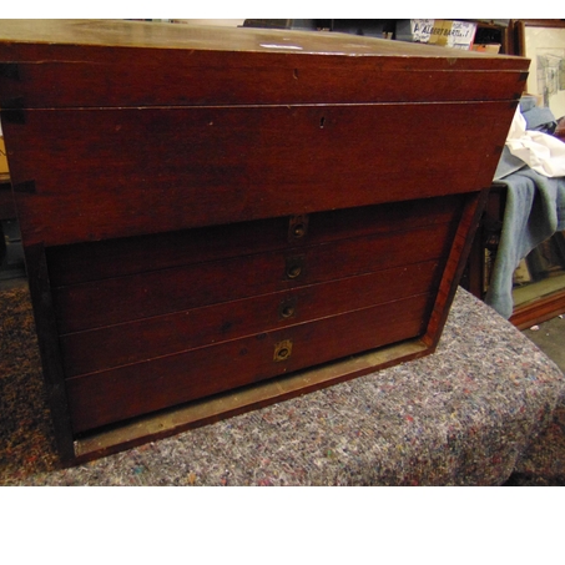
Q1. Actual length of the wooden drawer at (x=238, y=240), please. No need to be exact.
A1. 502 mm.

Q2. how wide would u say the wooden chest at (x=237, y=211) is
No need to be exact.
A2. 577 mm.

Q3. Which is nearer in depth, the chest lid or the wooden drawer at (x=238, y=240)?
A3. The chest lid.

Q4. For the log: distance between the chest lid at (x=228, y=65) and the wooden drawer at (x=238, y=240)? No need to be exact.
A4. 216 mm.

